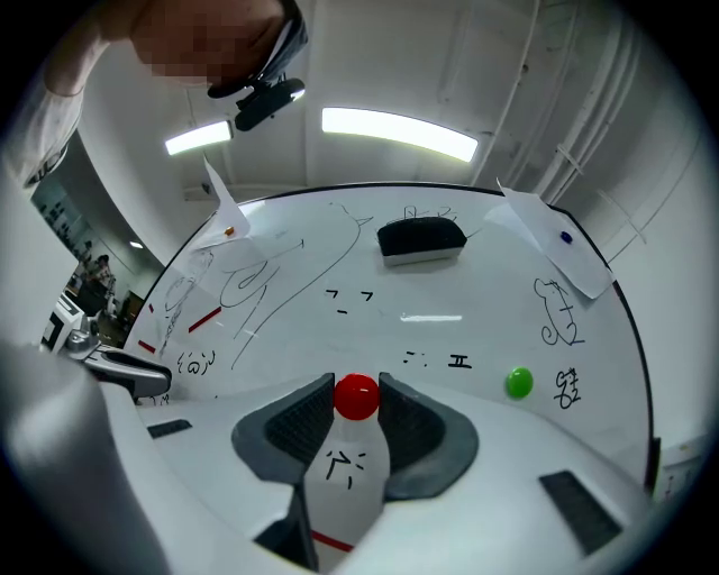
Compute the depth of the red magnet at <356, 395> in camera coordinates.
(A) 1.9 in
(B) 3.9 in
(B) 3.9 in
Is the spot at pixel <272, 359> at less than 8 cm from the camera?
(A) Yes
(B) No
(B) No
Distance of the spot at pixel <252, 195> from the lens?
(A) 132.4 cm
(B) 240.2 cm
(B) 240.2 cm
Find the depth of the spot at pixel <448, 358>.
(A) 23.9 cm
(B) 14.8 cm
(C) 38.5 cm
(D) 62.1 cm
(B) 14.8 cm
